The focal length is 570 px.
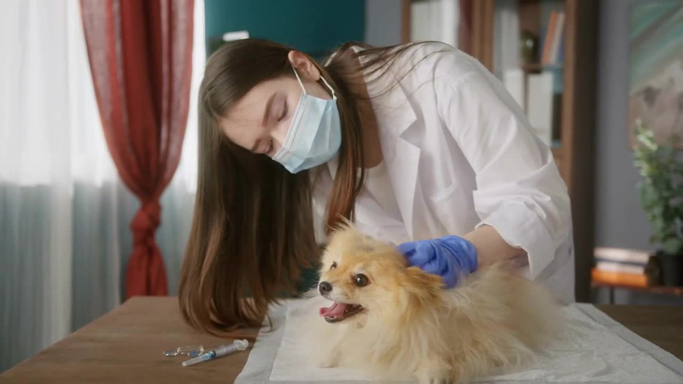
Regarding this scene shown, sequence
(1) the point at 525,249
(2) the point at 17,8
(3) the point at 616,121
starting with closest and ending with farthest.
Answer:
(1) the point at 525,249 < (2) the point at 17,8 < (3) the point at 616,121

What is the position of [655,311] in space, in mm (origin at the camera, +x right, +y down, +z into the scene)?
(775, 294, 1413)

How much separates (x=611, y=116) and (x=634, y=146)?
0.25m

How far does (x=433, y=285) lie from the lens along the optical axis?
923mm

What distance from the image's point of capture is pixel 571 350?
106 centimetres

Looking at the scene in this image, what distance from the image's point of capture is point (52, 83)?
249 cm

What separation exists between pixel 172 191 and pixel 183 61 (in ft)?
2.28

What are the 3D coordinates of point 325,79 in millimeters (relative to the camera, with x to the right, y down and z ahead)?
(-39, -278, 1409)

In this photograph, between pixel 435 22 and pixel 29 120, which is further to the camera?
pixel 435 22

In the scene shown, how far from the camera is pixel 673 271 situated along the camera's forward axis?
300cm

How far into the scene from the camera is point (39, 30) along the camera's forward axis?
7.98 ft

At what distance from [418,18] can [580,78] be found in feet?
3.57

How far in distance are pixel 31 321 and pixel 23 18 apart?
4.11ft

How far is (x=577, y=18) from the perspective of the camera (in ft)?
10.7

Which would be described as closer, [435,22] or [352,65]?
[352,65]

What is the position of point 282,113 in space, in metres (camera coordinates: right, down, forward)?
(-0.14, -0.19, 1.35)

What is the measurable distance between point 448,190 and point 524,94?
2283mm

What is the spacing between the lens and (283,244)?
1484mm

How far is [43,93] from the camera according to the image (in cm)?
246

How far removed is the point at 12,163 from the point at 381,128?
5.43 feet

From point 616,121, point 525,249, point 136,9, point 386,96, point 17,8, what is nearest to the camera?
point 525,249

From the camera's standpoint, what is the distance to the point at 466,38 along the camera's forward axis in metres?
3.53
